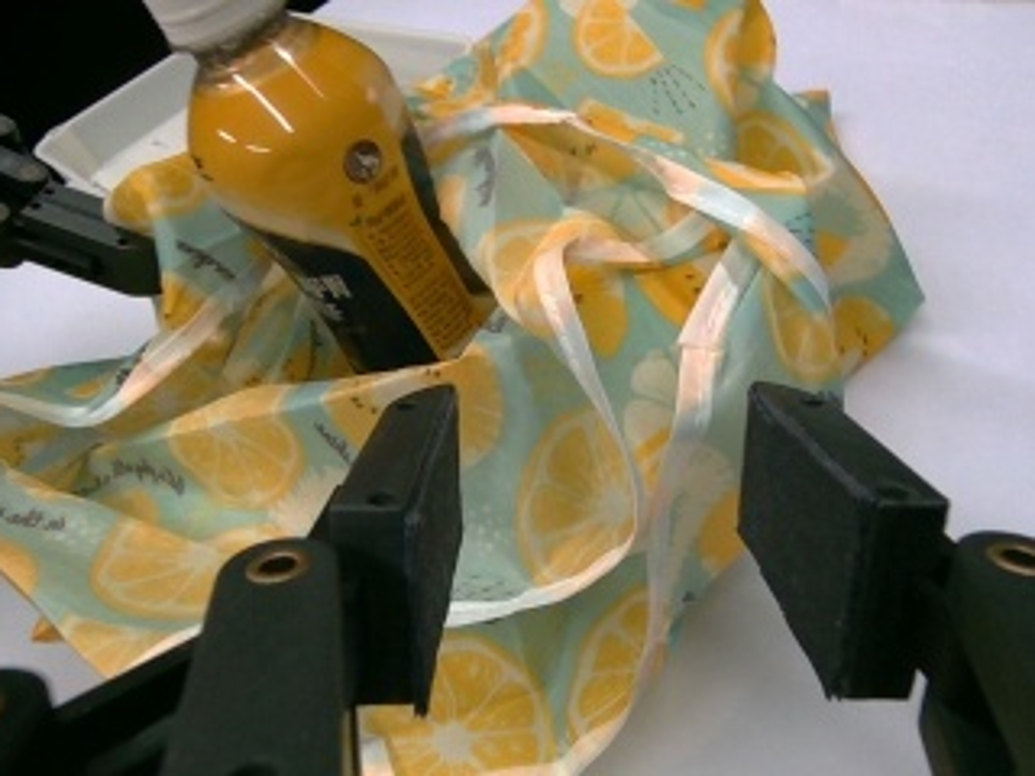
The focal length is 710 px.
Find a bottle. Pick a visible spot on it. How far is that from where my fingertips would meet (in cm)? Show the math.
Where the fingertips would meet: pixel (597, 429), depth ≈ 11.2 cm
Bottle: pixel (325, 179), depth ≈ 18.0 cm
Ahead = object depth − fingertip depth = 18.0 − 11.2 = 6.8 cm
Right of the fingertips ≈ -6.5 cm
Down from the fingertips ≈ -6.0 cm
Total distance = √(ahead² + right² + down²) = √(6.8² + (-6.5)² + (-6.0)²) = 11.2 cm
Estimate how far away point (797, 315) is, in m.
0.17
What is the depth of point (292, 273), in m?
0.21
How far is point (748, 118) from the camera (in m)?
0.21
